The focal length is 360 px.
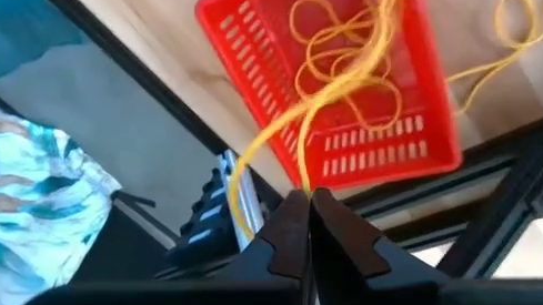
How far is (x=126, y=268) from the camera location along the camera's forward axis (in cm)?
184.7

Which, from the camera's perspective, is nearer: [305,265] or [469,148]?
[305,265]

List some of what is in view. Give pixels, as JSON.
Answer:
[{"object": "yellow rubber band", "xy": [360, 38]}]

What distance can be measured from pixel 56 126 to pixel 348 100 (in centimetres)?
173.5

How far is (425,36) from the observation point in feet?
0.591

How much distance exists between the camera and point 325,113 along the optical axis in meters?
0.282

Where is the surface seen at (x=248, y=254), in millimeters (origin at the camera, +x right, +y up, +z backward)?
(-4, -18, -65)

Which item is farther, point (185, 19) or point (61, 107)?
point (61, 107)

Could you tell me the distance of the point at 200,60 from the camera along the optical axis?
0.928 feet

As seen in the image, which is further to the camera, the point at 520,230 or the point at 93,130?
the point at 93,130

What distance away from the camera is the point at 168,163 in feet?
5.317

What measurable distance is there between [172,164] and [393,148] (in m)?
1.461

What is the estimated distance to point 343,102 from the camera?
0.271 m

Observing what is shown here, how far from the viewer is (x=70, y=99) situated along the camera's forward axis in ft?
4.972

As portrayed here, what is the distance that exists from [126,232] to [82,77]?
0.857 m

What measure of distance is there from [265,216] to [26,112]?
5.660 feet

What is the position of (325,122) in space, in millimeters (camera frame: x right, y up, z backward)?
(44, 24, -287)

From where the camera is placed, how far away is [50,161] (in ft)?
5.530
